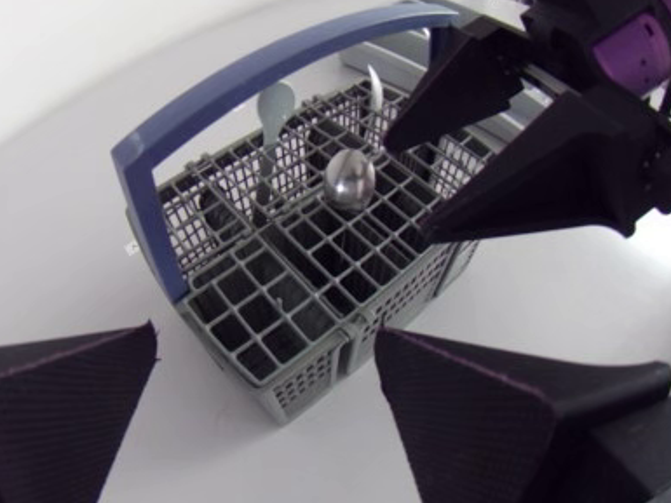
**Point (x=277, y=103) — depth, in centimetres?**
22.9 cm

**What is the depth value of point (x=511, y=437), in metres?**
0.049 m

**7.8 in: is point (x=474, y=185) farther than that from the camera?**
no

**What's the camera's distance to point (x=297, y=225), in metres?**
0.216 m

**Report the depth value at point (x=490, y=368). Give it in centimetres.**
5.9 cm

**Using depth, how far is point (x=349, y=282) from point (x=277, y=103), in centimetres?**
11.7 cm

